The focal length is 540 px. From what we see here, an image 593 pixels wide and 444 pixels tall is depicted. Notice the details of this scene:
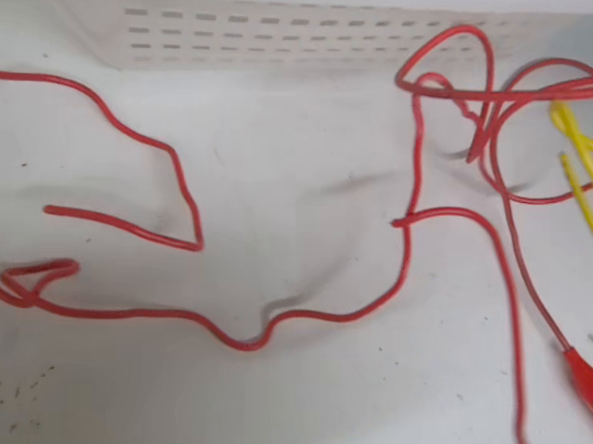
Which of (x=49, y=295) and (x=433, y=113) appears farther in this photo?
(x=433, y=113)

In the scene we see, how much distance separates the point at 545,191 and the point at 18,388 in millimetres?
235

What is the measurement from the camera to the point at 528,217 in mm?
249

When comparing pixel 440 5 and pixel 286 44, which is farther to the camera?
pixel 286 44

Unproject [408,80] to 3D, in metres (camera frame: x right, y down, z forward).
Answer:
(0.056, -0.066, 0.257)

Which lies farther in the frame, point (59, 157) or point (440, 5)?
point (59, 157)

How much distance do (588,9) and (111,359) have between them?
0.633 feet

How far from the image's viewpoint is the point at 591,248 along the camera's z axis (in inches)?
9.86

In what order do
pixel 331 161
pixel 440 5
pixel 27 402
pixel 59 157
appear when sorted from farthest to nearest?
1. pixel 331 161
2. pixel 59 157
3. pixel 27 402
4. pixel 440 5

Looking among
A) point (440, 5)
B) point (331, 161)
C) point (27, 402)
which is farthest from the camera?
point (331, 161)

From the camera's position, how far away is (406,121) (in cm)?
25.0

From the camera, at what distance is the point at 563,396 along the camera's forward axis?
8.88 inches

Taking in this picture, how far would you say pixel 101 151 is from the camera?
217mm

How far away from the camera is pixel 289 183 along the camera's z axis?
229 mm

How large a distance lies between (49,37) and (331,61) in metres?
0.12

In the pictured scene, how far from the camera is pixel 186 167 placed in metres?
0.22

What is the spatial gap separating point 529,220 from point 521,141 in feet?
0.13

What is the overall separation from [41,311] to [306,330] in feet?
0.31

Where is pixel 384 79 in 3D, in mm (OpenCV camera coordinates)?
(44, -65, 254)

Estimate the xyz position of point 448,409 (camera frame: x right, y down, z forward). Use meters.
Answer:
(0.063, 0.071, 0.214)

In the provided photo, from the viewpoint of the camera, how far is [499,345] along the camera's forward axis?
22.7cm

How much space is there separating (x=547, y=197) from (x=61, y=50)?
229 mm

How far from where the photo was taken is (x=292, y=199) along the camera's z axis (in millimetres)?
227
